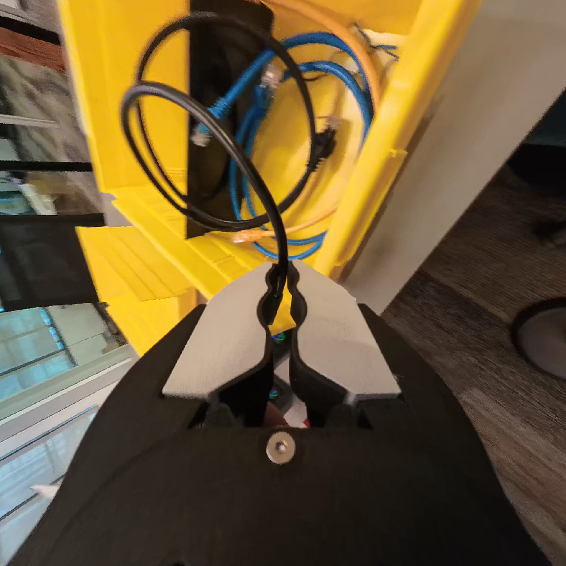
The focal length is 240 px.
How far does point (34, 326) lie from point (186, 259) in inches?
254.39

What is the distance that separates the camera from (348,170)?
0.190 meters

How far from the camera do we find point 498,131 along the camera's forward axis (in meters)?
0.134

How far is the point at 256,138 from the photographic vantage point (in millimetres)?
239

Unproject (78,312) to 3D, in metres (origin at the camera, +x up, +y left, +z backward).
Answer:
(-0.604, 4.126, -4.792)

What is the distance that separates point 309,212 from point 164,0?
247mm

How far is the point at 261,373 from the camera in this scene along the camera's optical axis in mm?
69

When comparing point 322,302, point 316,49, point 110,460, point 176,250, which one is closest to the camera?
point 110,460

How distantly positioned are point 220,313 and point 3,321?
22.312ft

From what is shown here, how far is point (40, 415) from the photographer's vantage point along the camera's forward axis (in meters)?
3.602

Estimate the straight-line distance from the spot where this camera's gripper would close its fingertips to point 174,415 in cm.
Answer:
9.9

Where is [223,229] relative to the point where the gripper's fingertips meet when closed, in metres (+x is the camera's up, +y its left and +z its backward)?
(0.042, 0.058, -0.090)

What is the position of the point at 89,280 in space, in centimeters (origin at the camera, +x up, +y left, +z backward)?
(1.0, 86.0, -105.4)

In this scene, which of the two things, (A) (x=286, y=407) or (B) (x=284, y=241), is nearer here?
(B) (x=284, y=241)

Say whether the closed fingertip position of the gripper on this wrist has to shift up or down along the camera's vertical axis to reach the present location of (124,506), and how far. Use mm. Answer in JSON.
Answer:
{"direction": "down", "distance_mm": 49}

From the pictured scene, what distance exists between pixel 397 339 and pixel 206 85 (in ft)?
0.706

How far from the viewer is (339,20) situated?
0.150 meters

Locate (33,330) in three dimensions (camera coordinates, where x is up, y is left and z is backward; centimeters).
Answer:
(-89.8, 477.3, -453.6)

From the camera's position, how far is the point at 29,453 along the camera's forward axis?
3410mm

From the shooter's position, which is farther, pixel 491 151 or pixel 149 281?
pixel 149 281

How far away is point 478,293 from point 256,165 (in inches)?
32.47

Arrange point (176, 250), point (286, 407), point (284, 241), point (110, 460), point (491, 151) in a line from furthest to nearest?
1. point (286, 407)
2. point (176, 250)
3. point (491, 151)
4. point (284, 241)
5. point (110, 460)

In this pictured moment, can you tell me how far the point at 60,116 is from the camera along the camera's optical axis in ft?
8.875

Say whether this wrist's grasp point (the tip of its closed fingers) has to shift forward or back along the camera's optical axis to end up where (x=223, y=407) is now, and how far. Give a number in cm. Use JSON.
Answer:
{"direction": "back", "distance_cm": 8.4}

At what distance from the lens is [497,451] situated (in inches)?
33.41

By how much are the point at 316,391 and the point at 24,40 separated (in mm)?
2965

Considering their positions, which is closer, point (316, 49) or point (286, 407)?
point (316, 49)
